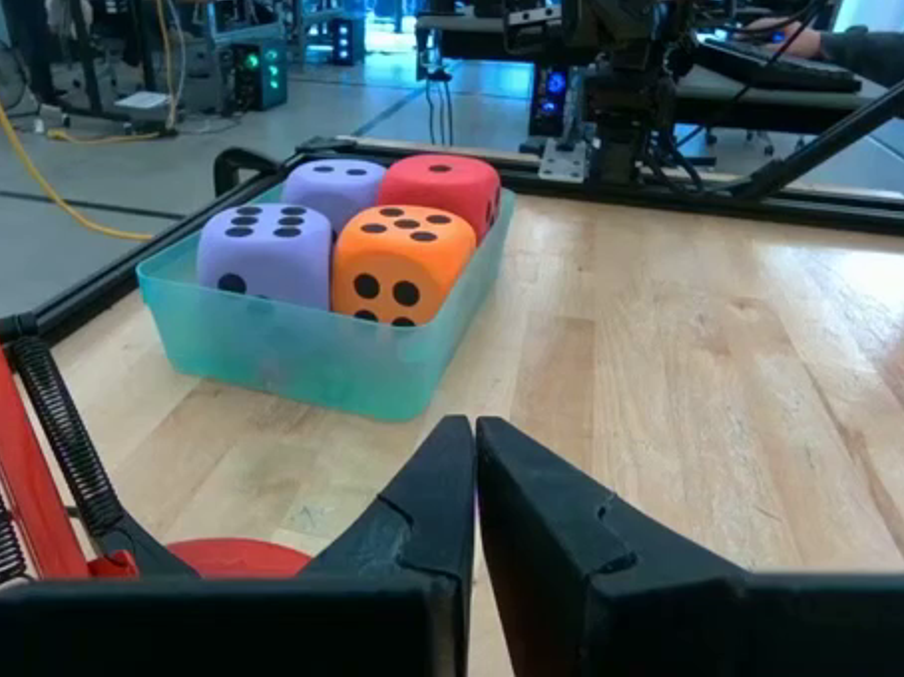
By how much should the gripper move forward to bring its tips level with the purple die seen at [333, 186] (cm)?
roughly 37.9 centimetres
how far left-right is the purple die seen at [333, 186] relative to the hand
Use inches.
2.7 inches left
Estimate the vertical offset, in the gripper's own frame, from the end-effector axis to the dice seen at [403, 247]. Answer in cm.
3.0 centimetres down
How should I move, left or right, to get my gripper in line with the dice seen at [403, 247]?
left
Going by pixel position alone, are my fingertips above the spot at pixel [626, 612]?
yes
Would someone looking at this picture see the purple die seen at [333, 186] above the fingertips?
yes
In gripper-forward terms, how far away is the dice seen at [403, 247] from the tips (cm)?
roughly 26.9 centimetres
